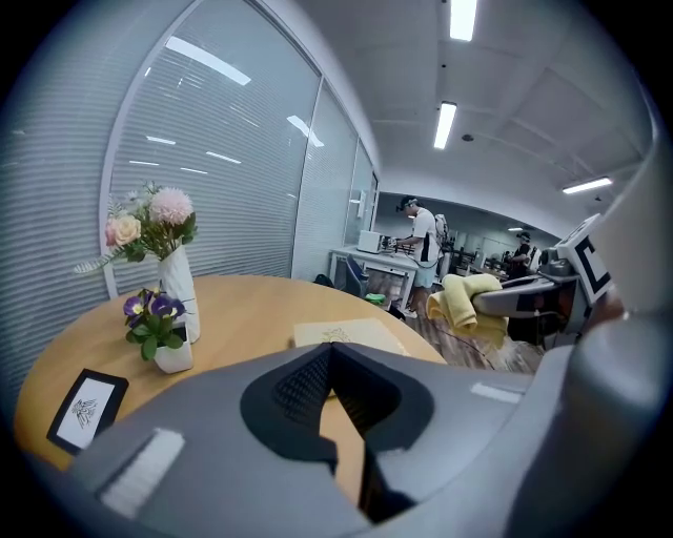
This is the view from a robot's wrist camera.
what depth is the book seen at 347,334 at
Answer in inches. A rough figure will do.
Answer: 13 inches
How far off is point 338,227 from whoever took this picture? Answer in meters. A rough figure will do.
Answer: 1.98 meters
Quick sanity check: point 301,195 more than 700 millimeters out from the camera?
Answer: Yes
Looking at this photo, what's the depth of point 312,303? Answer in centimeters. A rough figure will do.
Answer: 54 centimeters
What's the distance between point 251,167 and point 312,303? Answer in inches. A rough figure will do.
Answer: 31 inches
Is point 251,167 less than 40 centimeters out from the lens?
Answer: No
